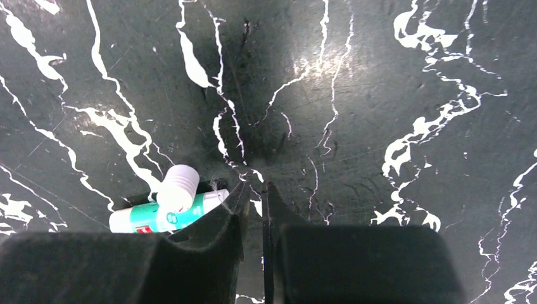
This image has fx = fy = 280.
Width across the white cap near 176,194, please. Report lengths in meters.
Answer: 0.020 meters
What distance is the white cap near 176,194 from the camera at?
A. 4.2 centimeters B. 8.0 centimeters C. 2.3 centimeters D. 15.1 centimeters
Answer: D
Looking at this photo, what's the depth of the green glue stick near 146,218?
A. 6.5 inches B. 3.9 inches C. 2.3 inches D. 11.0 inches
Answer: A
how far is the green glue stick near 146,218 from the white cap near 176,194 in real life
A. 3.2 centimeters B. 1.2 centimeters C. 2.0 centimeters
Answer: A
